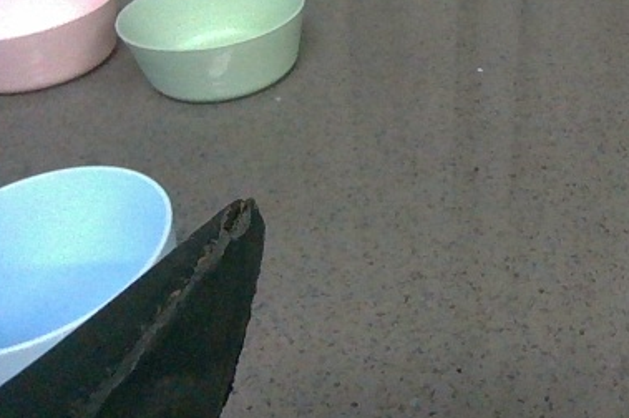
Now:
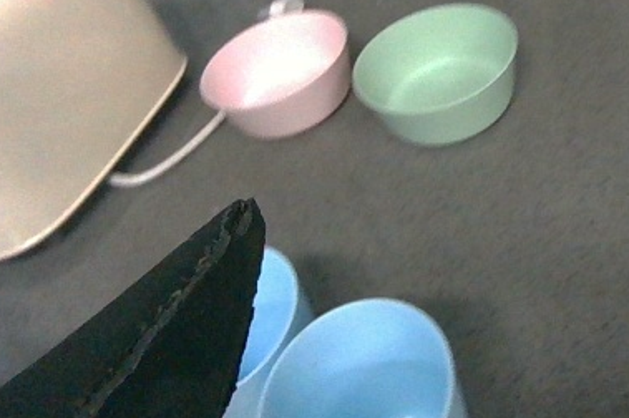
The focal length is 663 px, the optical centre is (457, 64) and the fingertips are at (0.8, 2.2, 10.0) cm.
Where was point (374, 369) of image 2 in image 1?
[76, 272]
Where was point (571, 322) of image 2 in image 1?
[329, 253]
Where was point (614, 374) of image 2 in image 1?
[371, 296]
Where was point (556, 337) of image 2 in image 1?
[311, 266]
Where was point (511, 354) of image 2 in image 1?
[258, 282]
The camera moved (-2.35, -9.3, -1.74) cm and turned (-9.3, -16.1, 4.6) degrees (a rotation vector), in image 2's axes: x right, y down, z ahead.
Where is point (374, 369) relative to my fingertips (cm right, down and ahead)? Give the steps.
In image 1: (76, 272)
Lens distortion: small
Corrected for the turn = (76, 272) rotated by (9.3, 16.1, -4.6) degrees = (314, 162)
Parallax in y = 162 − 369 = -207 px
Pixels from centre = 162 − 64 = 98 px
Depth = (focal length × move down − pixels from centre × move ahead) / parallax = (663 × (-9.3) − 98 × (-1.74)) / (-207) = (-6165.9 − (-170.52)) / (-207) = -5995.38 / (-207) = 29.0 cm
Right of the camera ≈ -3.7 cm
Down from the camera ≈ 13.5 cm
From the fingertips = (right, down, depth) − fingertips = (-3.7, 13.5, 29.0) − (0.8, 2.2, 10.0) = (-4.5, 11.3, 19.0) cm
Between the fingers? no
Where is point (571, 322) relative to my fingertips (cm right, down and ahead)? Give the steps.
In image 1: (329, 253)
Lens distortion: small
Corrected for the turn = (329, 253) rotated by (9.3, 16.1, -4.6) degrees = (529, 141)
Parallax in y = 141 − 322 = -181 px
Pixels from centre = 141 − 64 = 77 px
Depth = (focal length × move down − pixels from centre × move ahead) / parallax = (663 × (-9.3) − 77 × (-1.74)) / (-181) = (-6165.9 − (-133.98)) / (-181) = -6031.92 / (-181) = 33.3 cm
Right of the camera = (x − centre x) × depth / focal length = (571 − 457) × 33.3 / 663 = 5.7 cm
Down from the camera = (y − centre y) × depth / focal length = (322 − 64) × 33.3 / 663 = 13.0 cm
From the fingertips = (right, down, depth) − fingertips = (5.7, 13.0, 33.3) − (0.8, 2.2, 10.0) = (4.9, 10.8, 23.3) cm
Between the fingers? no
